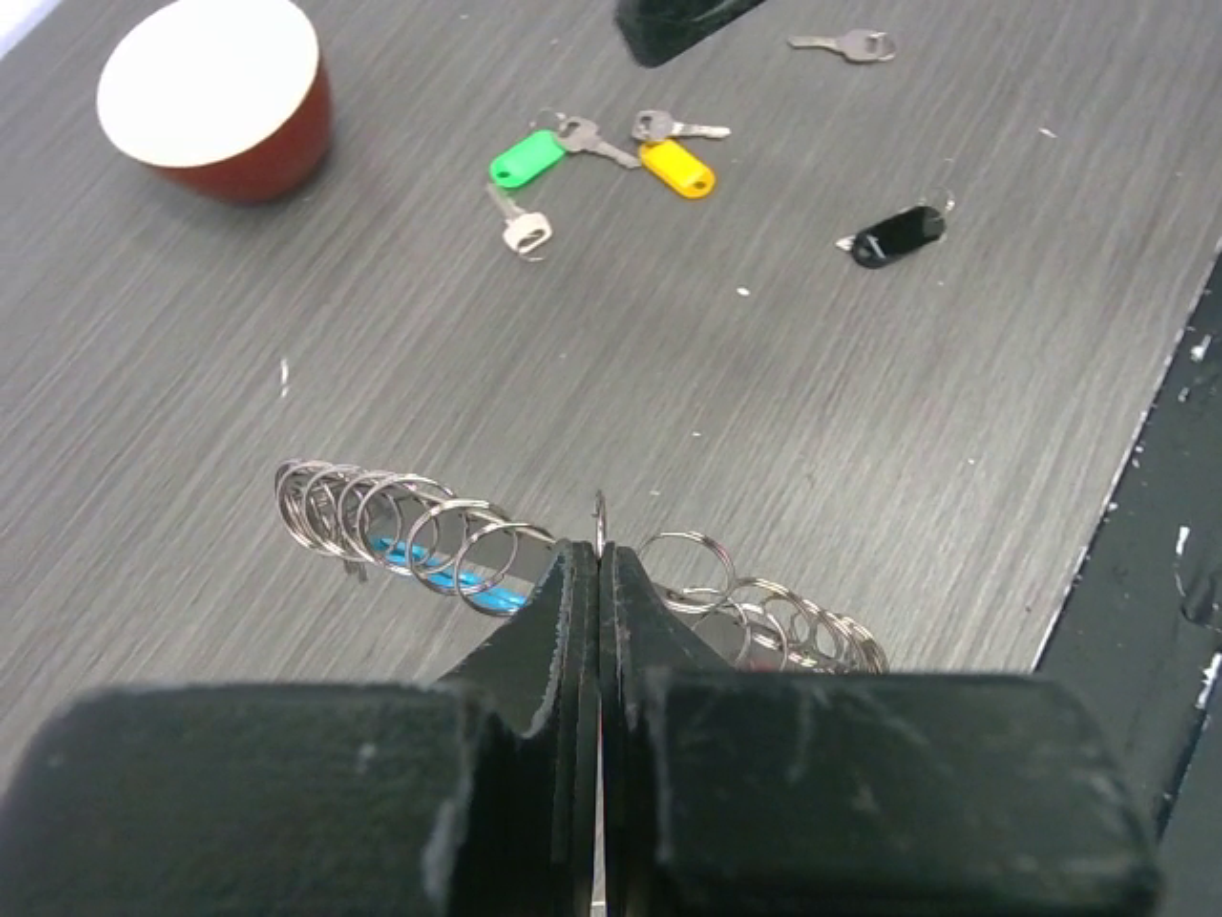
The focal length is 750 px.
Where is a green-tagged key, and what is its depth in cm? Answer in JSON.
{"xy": [541, 151], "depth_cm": 41.3}
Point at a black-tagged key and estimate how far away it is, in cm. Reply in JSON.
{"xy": [909, 230], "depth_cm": 37.5}
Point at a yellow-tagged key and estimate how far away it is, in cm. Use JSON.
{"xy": [669, 161], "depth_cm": 40.4}
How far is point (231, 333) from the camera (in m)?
0.398
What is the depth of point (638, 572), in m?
0.120
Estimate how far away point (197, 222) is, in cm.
42.5
